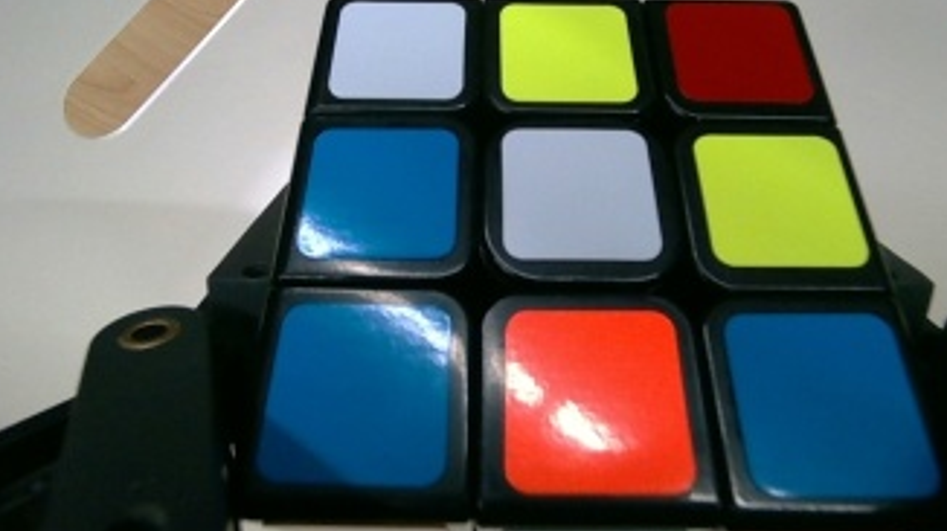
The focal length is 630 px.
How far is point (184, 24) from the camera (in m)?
0.323
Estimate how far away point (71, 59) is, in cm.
17.0
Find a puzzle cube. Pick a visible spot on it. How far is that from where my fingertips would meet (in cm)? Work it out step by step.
Where the fingertips would meet: at (536, 228), depth ≈ 11.2 cm
Puzzle cube: at (579, 248), depth ≈ 5.4 cm
Forward = object depth - fingertip depth = 5.4 - 11.2 = -5.8 cm
Right of the fingertips ≈ -0.1 cm
Down from the fingertips ≈ -0.2 cm
Total distance = √(forward² + right² + down²) = √((-5.8)² + (-0.1)² + (-0.2)²) = 5.8 cm
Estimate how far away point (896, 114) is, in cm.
17.4
